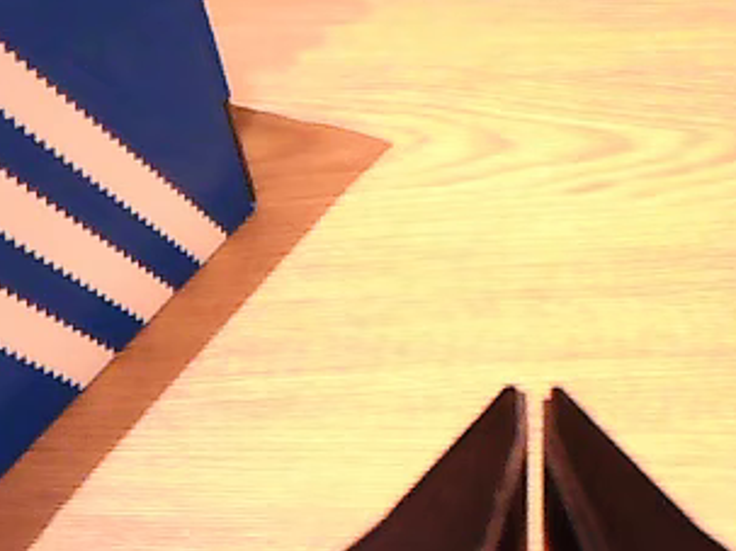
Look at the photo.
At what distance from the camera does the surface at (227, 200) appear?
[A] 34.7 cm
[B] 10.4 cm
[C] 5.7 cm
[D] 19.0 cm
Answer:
A
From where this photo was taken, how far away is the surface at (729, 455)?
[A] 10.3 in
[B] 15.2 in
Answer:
A
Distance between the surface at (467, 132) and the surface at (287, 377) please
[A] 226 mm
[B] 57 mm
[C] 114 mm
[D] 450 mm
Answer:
C
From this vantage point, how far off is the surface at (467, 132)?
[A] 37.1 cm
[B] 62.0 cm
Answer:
A
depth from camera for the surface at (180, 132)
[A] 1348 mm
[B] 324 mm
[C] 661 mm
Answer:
B
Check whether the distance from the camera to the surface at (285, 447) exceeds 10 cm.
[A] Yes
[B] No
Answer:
A
